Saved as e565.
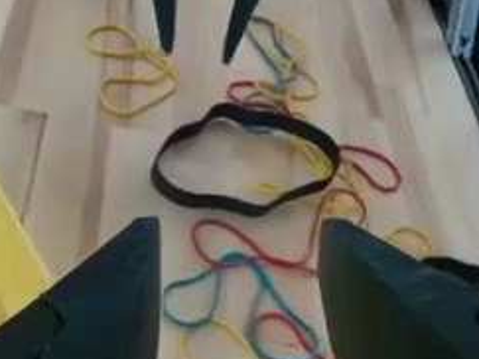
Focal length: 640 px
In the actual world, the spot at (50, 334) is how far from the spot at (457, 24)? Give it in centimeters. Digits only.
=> 63.9
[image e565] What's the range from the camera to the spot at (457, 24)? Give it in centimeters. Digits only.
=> 63.7
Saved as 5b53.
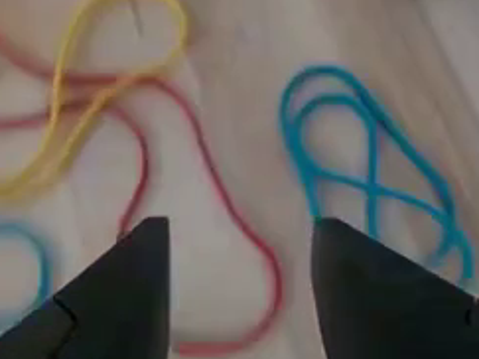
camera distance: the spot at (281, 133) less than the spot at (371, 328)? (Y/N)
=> N
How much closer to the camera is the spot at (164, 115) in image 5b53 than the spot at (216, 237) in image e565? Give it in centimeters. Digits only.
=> 21.9
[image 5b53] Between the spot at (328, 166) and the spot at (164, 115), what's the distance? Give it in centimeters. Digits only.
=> 5.0
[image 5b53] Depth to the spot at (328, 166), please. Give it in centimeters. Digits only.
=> 19.0
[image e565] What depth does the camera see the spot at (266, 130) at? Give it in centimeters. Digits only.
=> 48.1
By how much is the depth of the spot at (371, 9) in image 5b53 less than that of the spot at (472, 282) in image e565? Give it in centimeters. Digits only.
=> 23.3
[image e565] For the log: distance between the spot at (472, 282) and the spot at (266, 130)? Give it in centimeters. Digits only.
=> 17.3
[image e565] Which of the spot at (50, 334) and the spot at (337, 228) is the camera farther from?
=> spot at (337, 228)
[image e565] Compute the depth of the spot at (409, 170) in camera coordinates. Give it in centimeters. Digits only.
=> 50.7
